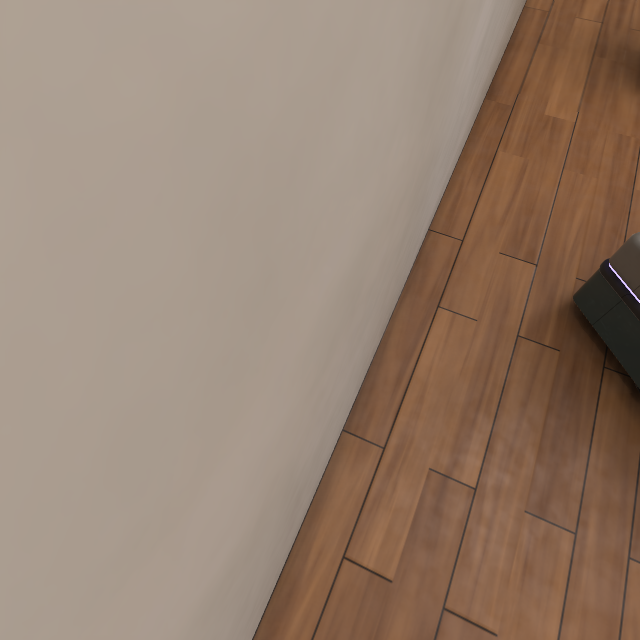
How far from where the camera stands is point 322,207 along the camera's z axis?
0.203 m

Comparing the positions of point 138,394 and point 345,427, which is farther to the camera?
point 345,427

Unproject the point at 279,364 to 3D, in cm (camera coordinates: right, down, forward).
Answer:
(-2.2, 2.4, 23.5)

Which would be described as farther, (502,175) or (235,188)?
(502,175)

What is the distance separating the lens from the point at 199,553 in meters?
0.225

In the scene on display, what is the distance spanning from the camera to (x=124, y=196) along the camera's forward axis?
0.083 meters

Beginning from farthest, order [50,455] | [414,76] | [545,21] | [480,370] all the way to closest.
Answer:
[545,21]
[480,370]
[414,76]
[50,455]

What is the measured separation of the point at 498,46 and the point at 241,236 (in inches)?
46.08

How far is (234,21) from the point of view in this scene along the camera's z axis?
95 millimetres

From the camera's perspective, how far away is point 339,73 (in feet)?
0.531

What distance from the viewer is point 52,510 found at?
98mm

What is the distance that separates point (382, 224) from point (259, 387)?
0.740ft

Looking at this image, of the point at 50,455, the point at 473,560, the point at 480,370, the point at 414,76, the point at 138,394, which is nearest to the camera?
the point at 50,455

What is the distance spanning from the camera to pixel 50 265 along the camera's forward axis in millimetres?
73

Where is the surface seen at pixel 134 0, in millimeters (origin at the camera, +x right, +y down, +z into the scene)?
(-30, -51, 70)

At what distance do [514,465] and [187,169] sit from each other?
890mm

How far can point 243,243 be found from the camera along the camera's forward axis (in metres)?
0.139

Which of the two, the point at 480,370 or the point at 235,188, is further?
the point at 480,370

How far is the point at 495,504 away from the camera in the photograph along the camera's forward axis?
2.621ft

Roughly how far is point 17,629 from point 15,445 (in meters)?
0.056

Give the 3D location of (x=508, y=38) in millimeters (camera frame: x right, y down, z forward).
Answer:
(588, -878, 1361)

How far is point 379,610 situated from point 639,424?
615mm

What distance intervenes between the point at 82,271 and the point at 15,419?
0.029 metres
